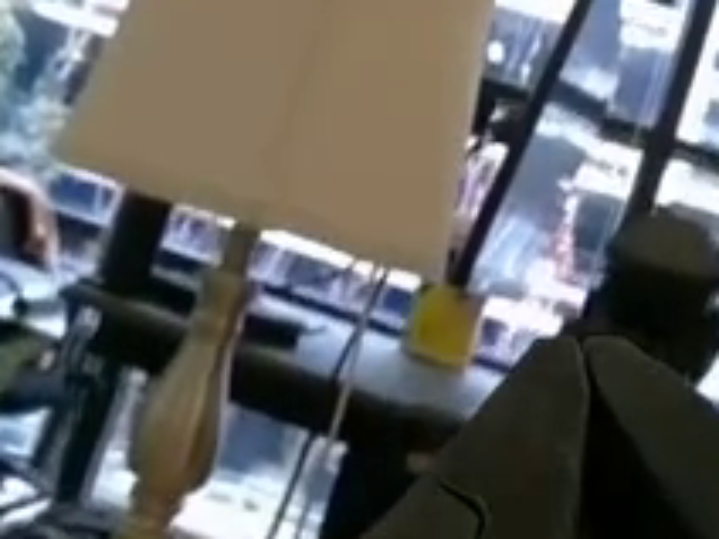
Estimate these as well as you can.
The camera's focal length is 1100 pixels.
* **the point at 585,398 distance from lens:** 4 in
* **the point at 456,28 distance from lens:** 25 in
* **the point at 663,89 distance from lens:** 103 in
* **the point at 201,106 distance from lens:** 23 in
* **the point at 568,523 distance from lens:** 3 in
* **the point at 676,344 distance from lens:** 22 in
